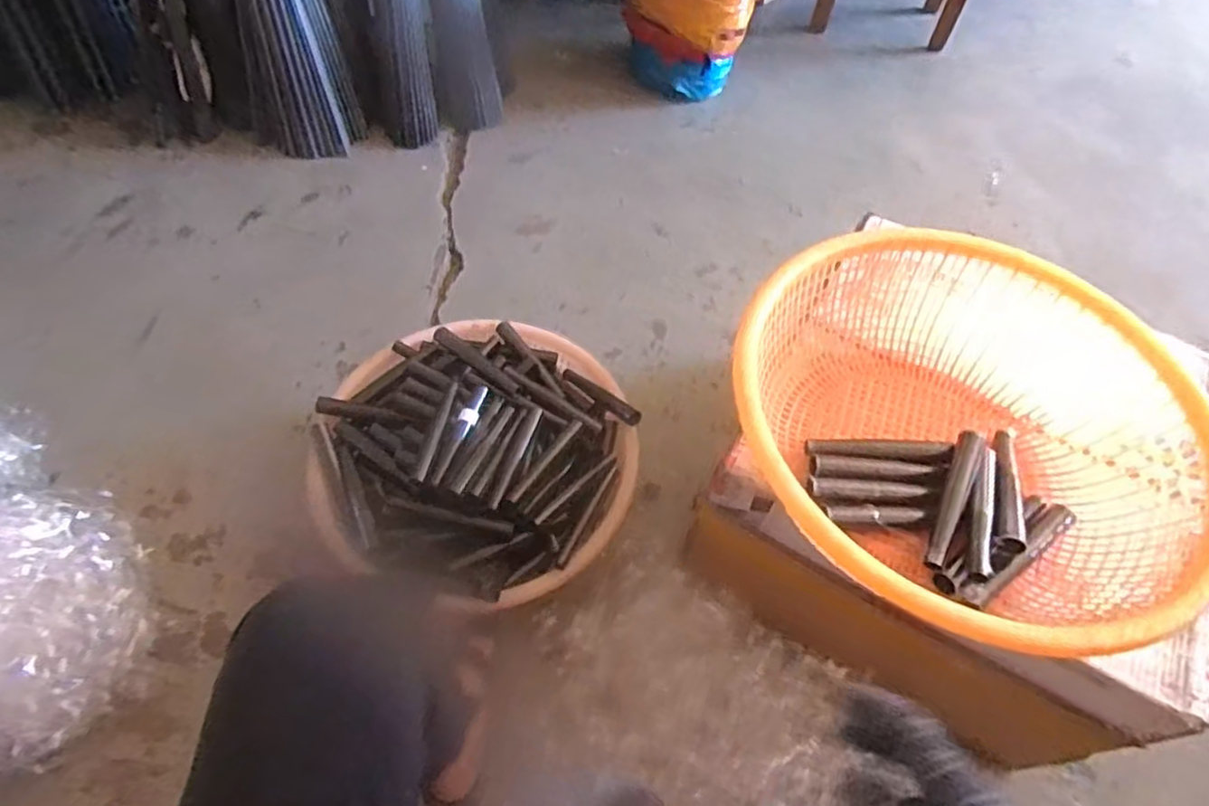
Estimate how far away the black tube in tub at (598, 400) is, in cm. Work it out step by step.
Endpoints: (561, 372), (640, 422)
Real size ≈ 12.6 cm
Size in pixels = sqrt((640 - 561)^2 + (422 - 372)^2) = 93 px
Focal length ≈ 670 px
Distance = focal length * real size / size in pixels = 670 * 12.6 / 93 = 90.8 cm
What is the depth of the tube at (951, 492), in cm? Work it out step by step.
Endpoints: (974, 431), (933, 571)
Real size ≈ 13.5 cm
Size in pixels = sqrt((974 - 933)^2 + (571 - 431)^2) = 146 px
Distance = focal length * real size / size in pixels = 670 * 13.5 / 146 = 62.0 cm
